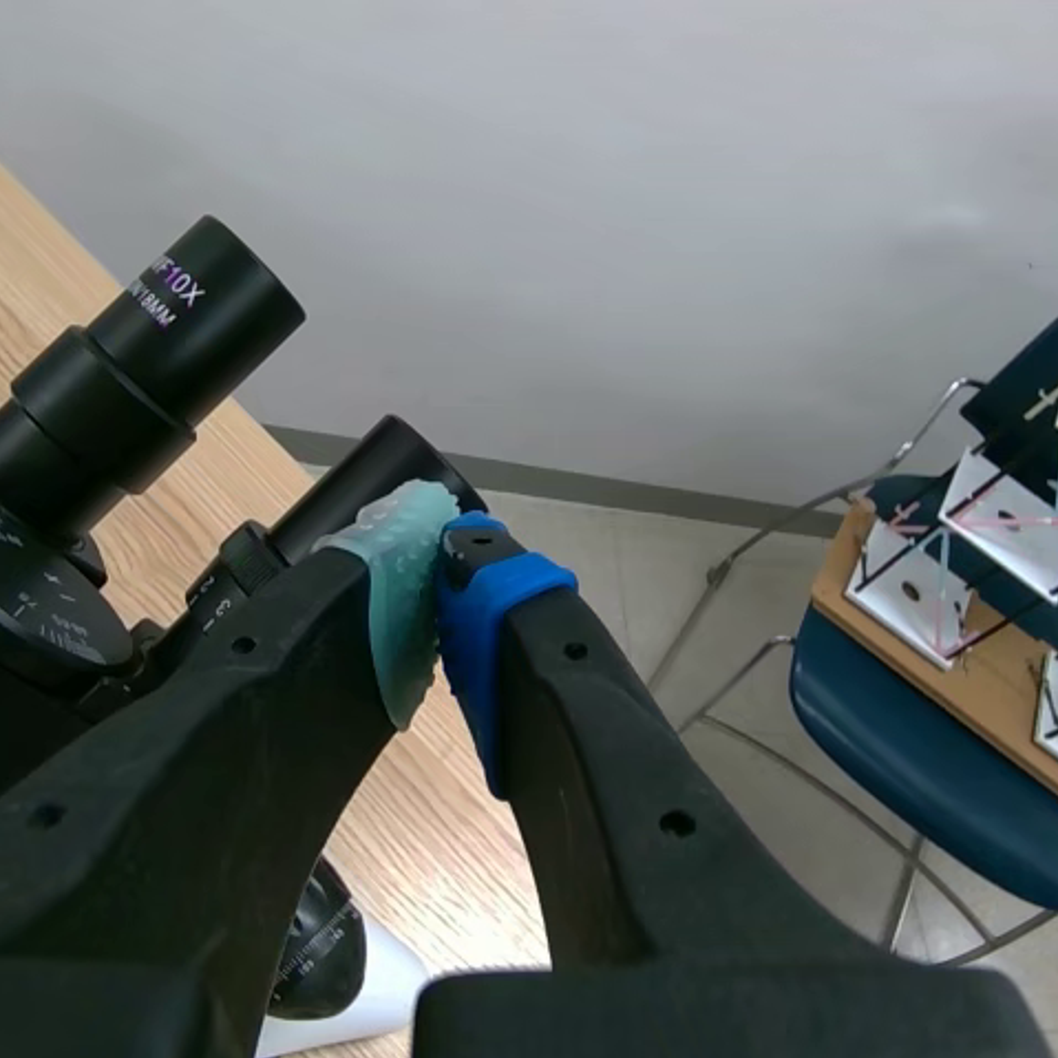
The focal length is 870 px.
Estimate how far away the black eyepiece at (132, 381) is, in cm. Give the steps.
Physical size ≈ 7.7 cm
Edge pixels: (7, 507), (255, 259)
Apparent size = √((255 - 7)² + (507 - 259)²) = 351 px
Distance from the camera = focal length × physical size / apparent size = 870 × 7.7 / 351 = 19.1 cm
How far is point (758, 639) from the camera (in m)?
1.66
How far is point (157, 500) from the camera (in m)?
0.56
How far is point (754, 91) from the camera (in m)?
0.97
